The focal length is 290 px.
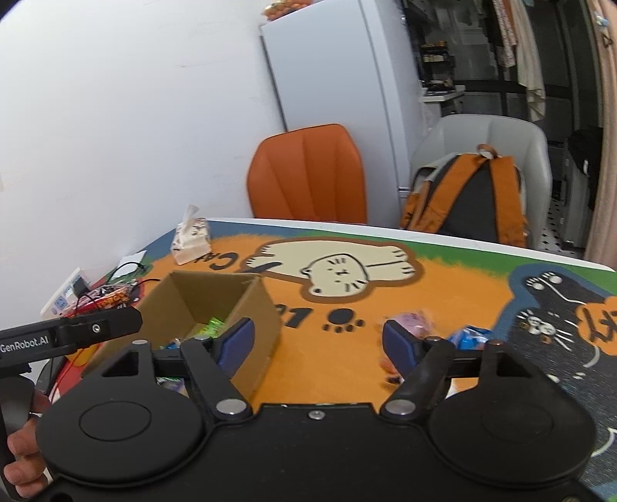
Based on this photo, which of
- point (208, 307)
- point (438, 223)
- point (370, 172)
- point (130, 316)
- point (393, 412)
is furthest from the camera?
point (370, 172)

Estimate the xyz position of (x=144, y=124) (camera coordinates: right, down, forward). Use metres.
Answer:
(-0.560, -0.423, 0.748)

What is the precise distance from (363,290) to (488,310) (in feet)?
0.59

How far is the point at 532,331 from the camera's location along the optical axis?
0.862 feet

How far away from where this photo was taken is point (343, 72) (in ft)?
3.12

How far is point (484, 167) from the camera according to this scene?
658 mm

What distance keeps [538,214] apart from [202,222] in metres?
0.85

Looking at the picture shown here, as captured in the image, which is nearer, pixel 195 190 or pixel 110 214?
pixel 110 214

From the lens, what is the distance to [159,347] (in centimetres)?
33.6

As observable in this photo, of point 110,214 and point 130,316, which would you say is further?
point 110,214

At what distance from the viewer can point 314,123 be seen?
3.743ft

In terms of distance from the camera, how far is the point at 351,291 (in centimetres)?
41.6

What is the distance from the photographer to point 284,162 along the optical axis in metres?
1.13

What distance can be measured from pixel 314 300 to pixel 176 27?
108.0 cm

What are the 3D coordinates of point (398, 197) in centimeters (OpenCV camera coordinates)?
(34.1, -23.6, 113.8)

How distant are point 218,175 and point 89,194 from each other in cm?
49.6

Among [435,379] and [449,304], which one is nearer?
[435,379]

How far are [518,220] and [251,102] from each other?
1073mm

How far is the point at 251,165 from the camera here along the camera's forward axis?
113.4 cm

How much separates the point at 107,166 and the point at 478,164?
3.548 feet

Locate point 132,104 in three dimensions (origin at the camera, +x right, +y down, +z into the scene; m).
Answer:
(-0.590, -0.482, 0.693)

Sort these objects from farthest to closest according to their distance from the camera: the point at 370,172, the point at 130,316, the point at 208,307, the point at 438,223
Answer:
the point at 370,172
the point at 438,223
the point at 208,307
the point at 130,316

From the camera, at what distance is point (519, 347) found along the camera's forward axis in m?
0.25
